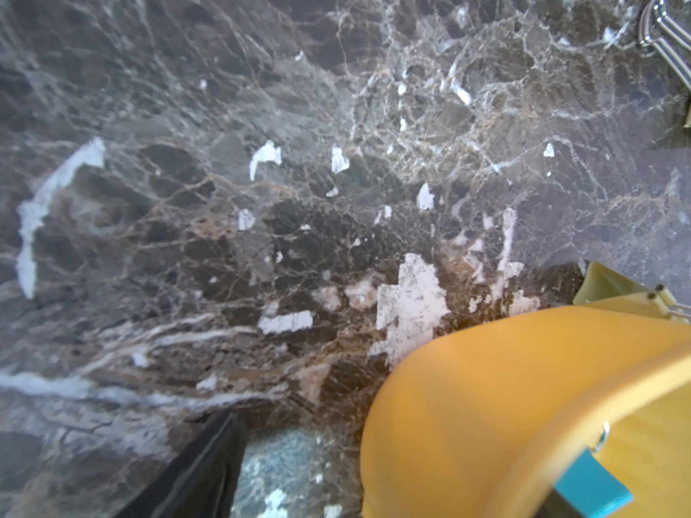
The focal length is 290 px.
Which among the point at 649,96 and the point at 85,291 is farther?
the point at 649,96

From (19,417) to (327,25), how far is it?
12.9cm

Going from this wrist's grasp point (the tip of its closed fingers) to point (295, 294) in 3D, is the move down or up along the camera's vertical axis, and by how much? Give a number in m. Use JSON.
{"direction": "up", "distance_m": 0.039}

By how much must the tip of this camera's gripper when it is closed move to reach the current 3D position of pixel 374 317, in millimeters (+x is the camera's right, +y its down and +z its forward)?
(8, -30, 9)

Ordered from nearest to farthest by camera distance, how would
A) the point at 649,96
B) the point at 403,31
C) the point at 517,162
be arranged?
1. the point at 403,31
2. the point at 517,162
3. the point at 649,96

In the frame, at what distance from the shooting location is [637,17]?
0.13 m

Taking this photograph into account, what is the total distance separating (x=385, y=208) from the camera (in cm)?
10.1

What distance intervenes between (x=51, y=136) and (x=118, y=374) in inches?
2.30

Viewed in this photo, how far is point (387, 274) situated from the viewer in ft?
0.34

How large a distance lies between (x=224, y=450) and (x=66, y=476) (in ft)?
0.14

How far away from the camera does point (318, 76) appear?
8.8 cm

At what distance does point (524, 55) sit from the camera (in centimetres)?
11.2

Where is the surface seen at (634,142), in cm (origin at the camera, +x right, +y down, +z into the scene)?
(14.5, -5.5, 14.1)

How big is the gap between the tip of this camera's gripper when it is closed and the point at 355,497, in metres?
0.04

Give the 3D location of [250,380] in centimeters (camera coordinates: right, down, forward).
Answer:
(-3.0, 3.6, 9.2)

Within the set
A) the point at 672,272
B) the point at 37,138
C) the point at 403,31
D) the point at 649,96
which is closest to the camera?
the point at 37,138

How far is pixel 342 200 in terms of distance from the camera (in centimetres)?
9.6

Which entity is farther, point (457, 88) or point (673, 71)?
point (673, 71)

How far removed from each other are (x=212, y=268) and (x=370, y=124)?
6.5cm

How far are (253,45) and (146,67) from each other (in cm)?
2.8

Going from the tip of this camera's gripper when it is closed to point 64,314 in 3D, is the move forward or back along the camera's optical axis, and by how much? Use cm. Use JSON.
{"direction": "back", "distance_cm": 2.0}

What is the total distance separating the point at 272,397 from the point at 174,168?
7.0 centimetres

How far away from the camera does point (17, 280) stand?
0.235ft

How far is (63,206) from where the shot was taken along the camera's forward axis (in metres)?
0.07

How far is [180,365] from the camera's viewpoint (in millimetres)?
85

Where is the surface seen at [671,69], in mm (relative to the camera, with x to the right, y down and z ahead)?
(166, -90, 143)

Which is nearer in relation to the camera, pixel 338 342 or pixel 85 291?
pixel 85 291
